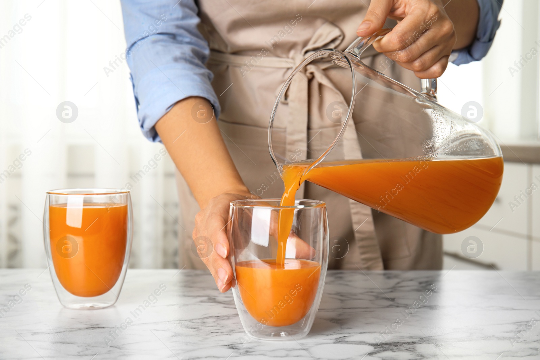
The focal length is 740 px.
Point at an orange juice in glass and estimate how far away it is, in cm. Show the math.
Position in the image: (87, 244)
Edge pixels: (87, 308), (88, 189)
Size in the image = sqrt((88 - 87)**2 + (308 - 189)**2) = 119 px
Real size ~ 11.9 cm
Depth = focal length * real size / size in the image = 740 * 11.9 / 119 = 74.0 cm
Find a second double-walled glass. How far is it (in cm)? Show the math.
Position in the image: (274, 281)
Edge pixels: (277, 199), (278, 339)
Size in the image = sqrt((278 - 277)**2 + (339 - 199)**2) = 140 px
Real size ~ 12.2 cm
Depth = focal length * real size / size in the image = 740 * 12.2 / 140 = 64.5 cm
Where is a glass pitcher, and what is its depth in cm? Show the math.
Position in the image: (383, 142)
Edge pixels: (279, 92), (493, 197)
Size in the image = sqrt((493 - 279)**2 + (197 - 92)**2) = 238 px
Real size ~ 22.2 cm
Depth = focal length * real size / size in the image = 740 * 22.2 / 238 = 69.0 cm
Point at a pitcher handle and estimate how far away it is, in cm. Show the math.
Position in the image: (373, 38)
Edge pixels: (358, 38), (436, 91)
Size in the image = sqrt((436 - 358)**2 + (91 - 38)**2) = 94 px
Real size ~ 9.0 cm
Depth = focal length * real size / size in the image = 740 * 9.0 / 94 = 70.9 cm
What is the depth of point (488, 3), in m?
0.953
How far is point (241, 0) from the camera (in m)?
0.945
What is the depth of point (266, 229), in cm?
63.5
